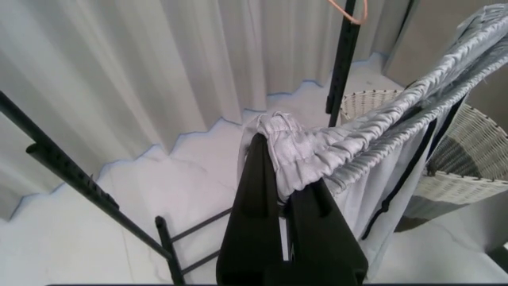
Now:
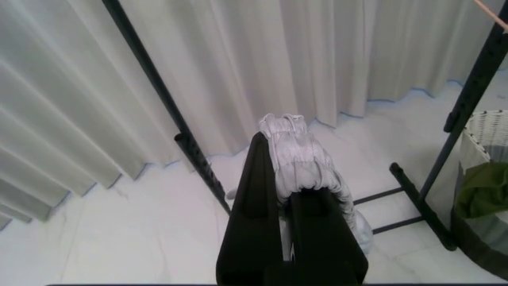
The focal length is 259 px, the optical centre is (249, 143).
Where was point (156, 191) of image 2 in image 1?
[44, 222]
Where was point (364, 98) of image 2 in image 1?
[264, 93]
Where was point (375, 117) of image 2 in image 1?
[276, 110]
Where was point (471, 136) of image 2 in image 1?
[346, 115]
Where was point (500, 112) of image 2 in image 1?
[364, 92]
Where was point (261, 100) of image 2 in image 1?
[160, 102]
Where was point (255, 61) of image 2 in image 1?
[145, 61]
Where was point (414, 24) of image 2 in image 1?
[295, 21]
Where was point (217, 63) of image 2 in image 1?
[99, 65]
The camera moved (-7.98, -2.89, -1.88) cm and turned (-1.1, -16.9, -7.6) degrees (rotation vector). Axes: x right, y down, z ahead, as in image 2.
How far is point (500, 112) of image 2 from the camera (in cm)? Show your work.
Same point in image 1: (364, 92)
Lens distortion: too large to triangulate
Depth ≈ 76.2 cm
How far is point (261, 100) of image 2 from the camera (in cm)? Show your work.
Same point in image 1: (160, 102)
Lens distortion: small
With the camera's turn undone = (160, 102) rotated by (1.1, 16.9, 7.6) degrees = (245, 93)
Parallax in x = 245 - 261 = -16 px
Pixels from centre = 245 - 249 = -4 px
Depth = (focal length * move right - pixels from centre * move ahead) / parallax = (259 * (-7.98) - (-4) * (-1.88)) / (-16) = (-2066.82 - 7.52) / (-16) = -2074.34 / (-16) = 129.6 cm
